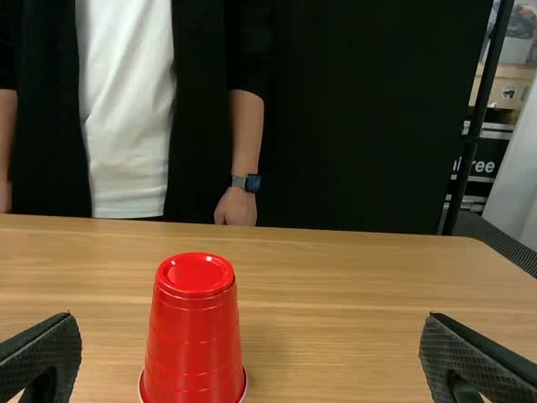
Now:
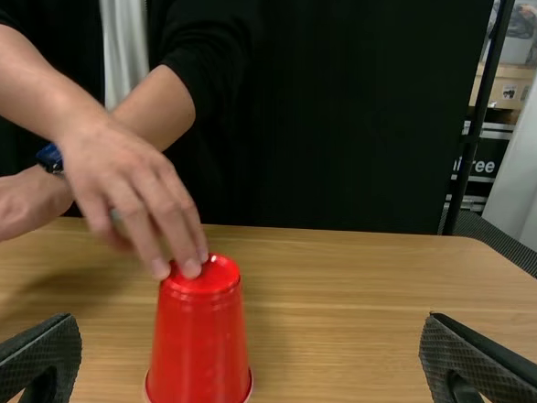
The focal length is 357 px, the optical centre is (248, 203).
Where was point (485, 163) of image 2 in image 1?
[485, 163]
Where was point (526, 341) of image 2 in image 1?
[526, 341]
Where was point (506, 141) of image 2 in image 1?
[506, 141]
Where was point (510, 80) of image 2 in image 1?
[509, 80]
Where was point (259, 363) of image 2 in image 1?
[258, 363]
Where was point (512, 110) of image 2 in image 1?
[512, 110]
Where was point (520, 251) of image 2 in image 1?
[520, 251]
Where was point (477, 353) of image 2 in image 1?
on the gripper
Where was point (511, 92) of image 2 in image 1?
[511, 93]
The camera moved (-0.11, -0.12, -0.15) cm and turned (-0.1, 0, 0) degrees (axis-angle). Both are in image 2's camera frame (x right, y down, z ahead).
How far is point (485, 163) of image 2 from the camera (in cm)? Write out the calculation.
Same point in image 1: (485, 163)
Lens distortion: small
Corrected for the turn = (485, 163) rotated by (0.1, 0, 0) degrees = (485, 162)
Disparity in y = 162 − 163 = -1 px, too small to triangulate
Depth by eye ≈ 215.3 cm
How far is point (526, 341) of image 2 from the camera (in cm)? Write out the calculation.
Same point in image 1: (526, 341)
Lens distortion: small
Corrected for the turn = (526, 341) rotated by (0.1, 0, 0) degrees = (526, 340)
Disparity in y = 340 − 341 = -1 px, too small to triangulate
Depth by eye ≈ 39.9 cm
